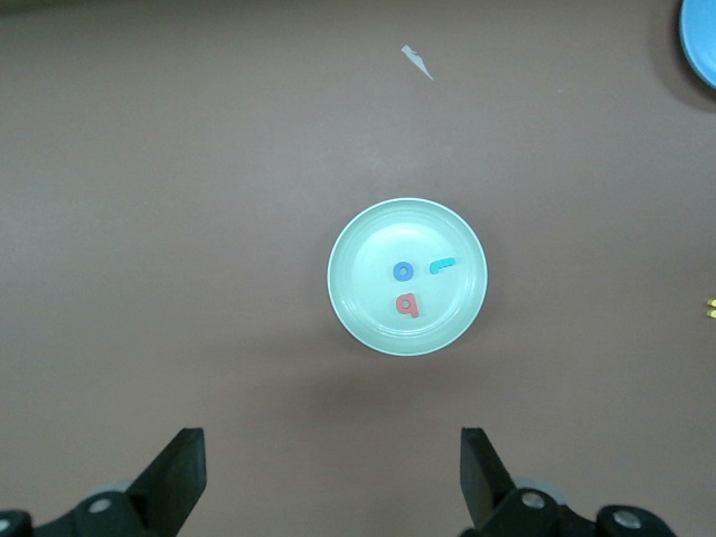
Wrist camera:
I'd like to know the distance between the white scrap at [417, 60] and the green plate at [358, 285].
29.1 cm.
Give the depth of the green plate at [358, 285] relative to the camera.
55.7 cm.
What's the distance from my viewpoint to the white scrap at [417, 60]?
53.7 cm.
